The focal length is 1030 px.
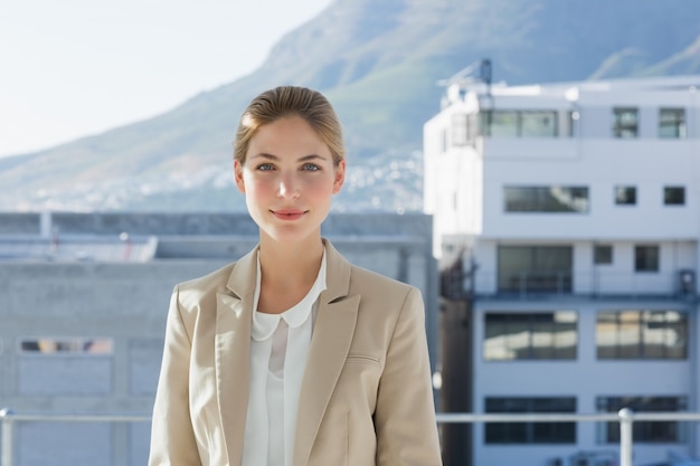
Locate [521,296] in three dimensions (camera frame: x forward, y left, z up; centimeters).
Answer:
(2612, -434, -161)

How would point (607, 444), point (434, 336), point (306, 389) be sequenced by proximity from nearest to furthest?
point (306, 389) < point (434, 336) < point (607, 444)

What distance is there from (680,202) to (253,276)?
2660 centimetres

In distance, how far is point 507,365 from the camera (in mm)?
25594

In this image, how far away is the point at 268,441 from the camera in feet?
4.55

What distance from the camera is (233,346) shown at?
1400 mm

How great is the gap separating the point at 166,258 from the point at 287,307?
1785 cm

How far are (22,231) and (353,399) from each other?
23493mm

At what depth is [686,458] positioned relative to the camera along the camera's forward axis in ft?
82.0

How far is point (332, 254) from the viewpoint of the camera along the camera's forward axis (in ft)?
4.78

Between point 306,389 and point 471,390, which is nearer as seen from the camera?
point 306,389

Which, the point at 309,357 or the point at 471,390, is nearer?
the point at 309,357

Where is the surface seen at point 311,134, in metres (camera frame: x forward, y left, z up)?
(1.38, 0.05, 0.13)

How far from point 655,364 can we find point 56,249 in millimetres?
14784

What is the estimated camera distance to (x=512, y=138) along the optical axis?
85.9ft

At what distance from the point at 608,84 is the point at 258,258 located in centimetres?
3121

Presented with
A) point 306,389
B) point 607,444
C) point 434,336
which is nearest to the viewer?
point 306,389

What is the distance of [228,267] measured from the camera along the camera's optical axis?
1499mm

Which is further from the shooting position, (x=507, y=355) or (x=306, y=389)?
(x=507, y=355)

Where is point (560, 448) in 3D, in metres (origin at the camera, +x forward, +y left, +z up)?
(25.39, -5.18, -5.30)

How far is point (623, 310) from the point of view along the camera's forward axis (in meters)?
26.4

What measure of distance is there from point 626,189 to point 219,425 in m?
26.4

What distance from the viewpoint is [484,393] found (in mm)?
25797
